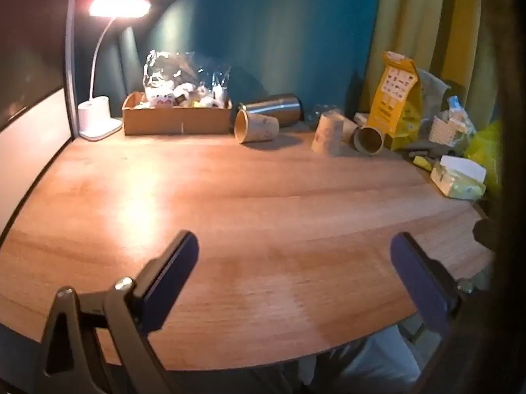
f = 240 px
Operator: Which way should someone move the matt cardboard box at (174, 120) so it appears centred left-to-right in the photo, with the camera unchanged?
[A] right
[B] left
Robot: A
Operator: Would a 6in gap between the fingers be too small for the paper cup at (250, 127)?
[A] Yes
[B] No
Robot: B
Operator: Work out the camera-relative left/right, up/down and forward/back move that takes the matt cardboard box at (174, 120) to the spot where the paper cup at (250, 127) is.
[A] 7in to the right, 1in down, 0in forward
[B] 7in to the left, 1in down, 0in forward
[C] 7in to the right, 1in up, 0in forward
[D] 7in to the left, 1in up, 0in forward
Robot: A
